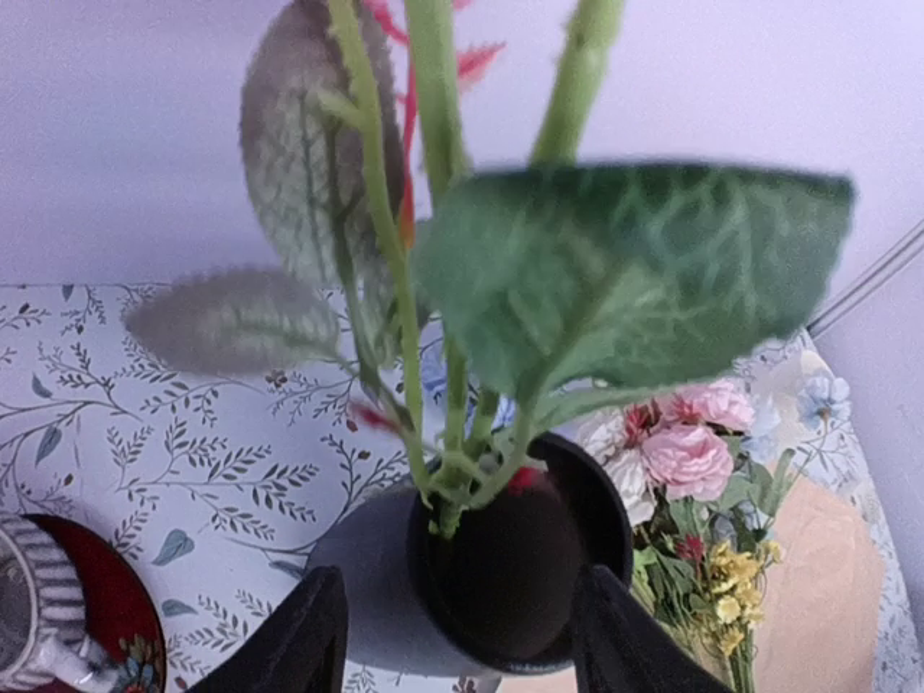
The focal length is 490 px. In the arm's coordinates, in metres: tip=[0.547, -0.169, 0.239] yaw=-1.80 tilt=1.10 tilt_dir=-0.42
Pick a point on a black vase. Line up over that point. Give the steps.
Black vase: at (472, 605)
Where the gripper would land: (432, 597)
Offset right in the picture ≈ 0.012 m
Offset up in the picture ≈ -0.001 m
Picture right, in the arm's axes = (cos(yaw), sin(yaw)) = (cos(-1.80), sin(-1.80)) = (-0.227, -0.974)
Picture up, in the arm's axes = (-sin(yaw), cos(yaw)) = (0.974, -0.227)
Move = offset right * picture right + offset up * picture up = 0.012 * (-0.227, -0.974) + (-0.001) * (0.974, -0.227) = (-0.004, -0.011) m
New position = tip + move = (0.547, -0.169) + (-0.004, -0.011) = (0.543, -0.180) m
Distance to move = sqrt((-0.004)^2 + (-0.011)^2) = 0.012 m
Lined up before the move (within 0.02 m)? 0.012 < 0.02, so yes
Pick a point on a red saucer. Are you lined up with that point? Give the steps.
Red saucer: at (123, 624)
Where the gripper would land: (432, 597)
Offset right in the picture ≈ -0.128 m
Offset up in the picture ≈ -0.026 m
Picture right, in the arm's axes = (cos(yaw), sin(yaw)) = (cos(-1.80), sin(-1.80)) = (-0.227, -0.974)
Picture up, in the arm's axes = (-sin(yaw), cos(yaw)) = (0.974, -0.227)
Move = offset right * picture right + offset up * picture up = -0.128 * (-0.227, -0.974) + (-0.026) * (0.974, -0.227) = (0.004, 0.131) m
New position = tip + move = (0.547, -0.169) + (0.004, 0.131) = (0.551, -0.038) m
Distance to move = sqrt(0.004^2 + 0.131^2) = 0.131 m
Lined up (within 0.02 m)? 0.131 >= 0.02, so no
